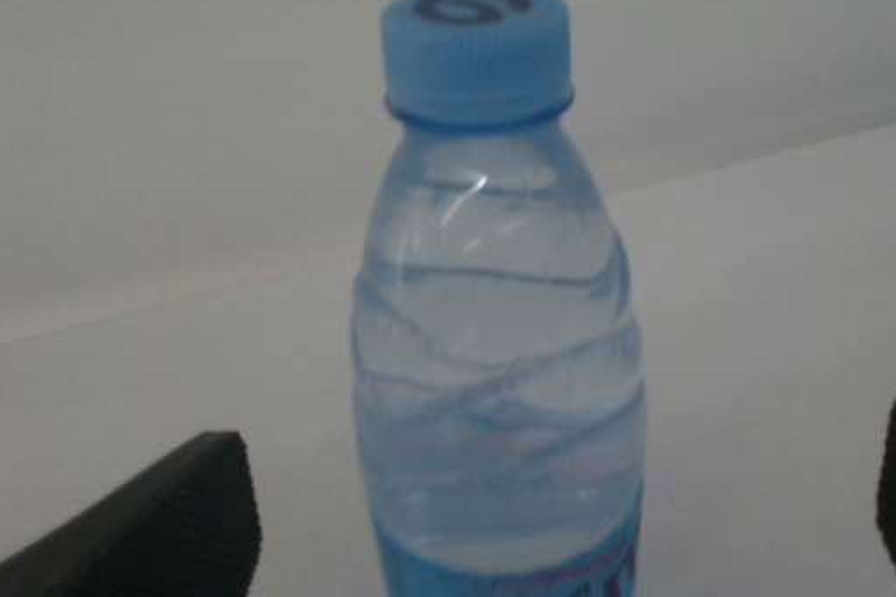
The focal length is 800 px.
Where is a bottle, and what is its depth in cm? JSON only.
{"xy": [546, 463], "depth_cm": 27.1}
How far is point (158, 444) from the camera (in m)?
0.285
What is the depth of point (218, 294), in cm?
35.4
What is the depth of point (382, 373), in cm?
31.5
